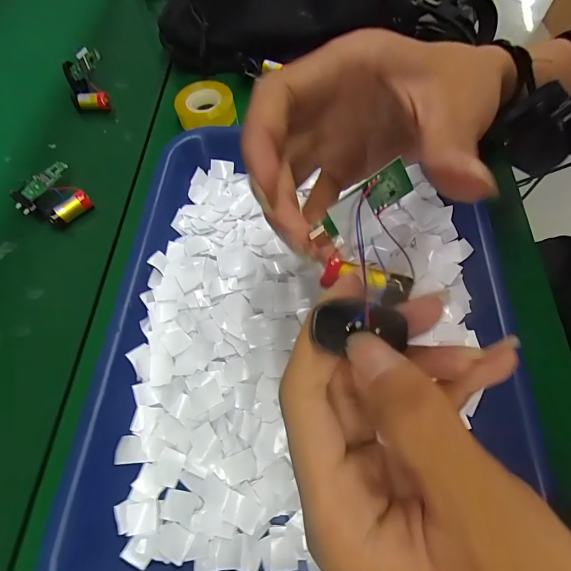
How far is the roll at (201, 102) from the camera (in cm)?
33.3
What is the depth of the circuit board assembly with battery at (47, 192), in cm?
29.2
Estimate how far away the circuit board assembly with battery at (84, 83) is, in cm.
34.2
